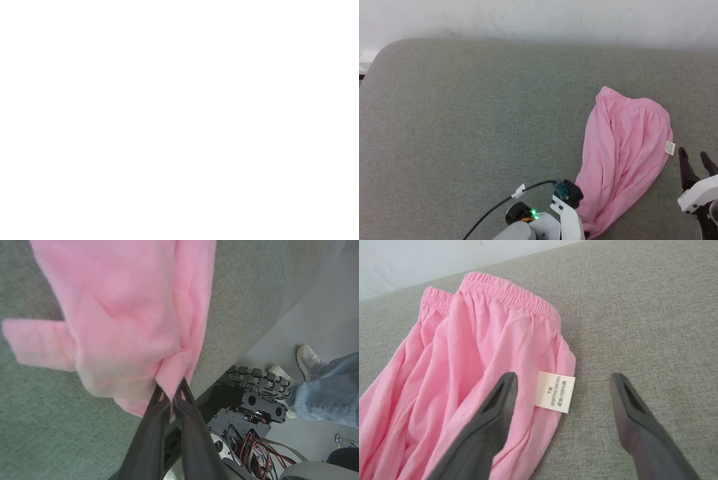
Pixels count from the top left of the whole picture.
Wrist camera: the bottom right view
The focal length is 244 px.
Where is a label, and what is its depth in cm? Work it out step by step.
Pixel: (555, 391)
Opposite edges: (551, 409), (557, 374)
Apparent size = √((557 - 551)² + (409 - 374)²) = 36 px
Actual size ≈ 2.3 cm
Distance from the camera = focal length · actual size / apparent size = 244 · 2.3 / 36 = 15.6 cm
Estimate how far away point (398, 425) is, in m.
0.157
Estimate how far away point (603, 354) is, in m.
0.192
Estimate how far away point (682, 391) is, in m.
0.159
